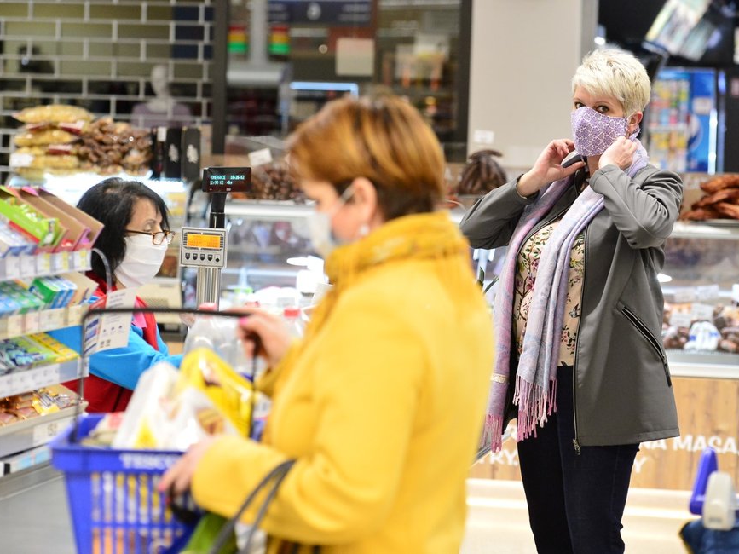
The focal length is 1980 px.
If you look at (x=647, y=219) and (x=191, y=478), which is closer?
(x=191, y=478)

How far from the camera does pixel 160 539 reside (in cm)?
309

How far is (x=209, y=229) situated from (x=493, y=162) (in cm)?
430

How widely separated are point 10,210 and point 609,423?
1.65 metres

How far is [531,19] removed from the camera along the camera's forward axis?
1192 centimetres

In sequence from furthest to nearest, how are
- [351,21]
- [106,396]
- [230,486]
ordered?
[351,21]
[106,396]
[230,486]

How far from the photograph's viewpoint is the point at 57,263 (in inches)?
193

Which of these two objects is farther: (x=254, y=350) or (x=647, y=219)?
(x=647, y=219)

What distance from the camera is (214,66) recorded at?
43.2 ft

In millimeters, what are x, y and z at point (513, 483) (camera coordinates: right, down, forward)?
(653, 937, 8992)

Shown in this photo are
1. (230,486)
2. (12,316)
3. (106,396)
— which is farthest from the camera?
(106,396)

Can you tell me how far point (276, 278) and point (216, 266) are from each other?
3.84 metres

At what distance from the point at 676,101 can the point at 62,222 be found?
16162mm

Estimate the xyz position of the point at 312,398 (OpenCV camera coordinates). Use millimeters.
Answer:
(-82, 175, 2865)

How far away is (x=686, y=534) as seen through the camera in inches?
141

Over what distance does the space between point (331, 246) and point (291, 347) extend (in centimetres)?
22

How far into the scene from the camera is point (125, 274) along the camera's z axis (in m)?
6.08

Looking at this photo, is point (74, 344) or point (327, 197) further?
point (74, 344)

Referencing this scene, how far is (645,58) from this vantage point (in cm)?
1672

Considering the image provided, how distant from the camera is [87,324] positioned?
16.3 feet

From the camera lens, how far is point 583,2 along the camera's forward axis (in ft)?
38.9

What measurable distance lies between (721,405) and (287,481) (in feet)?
21.1

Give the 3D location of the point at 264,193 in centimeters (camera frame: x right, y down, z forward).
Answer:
(-54, -43, 1014)
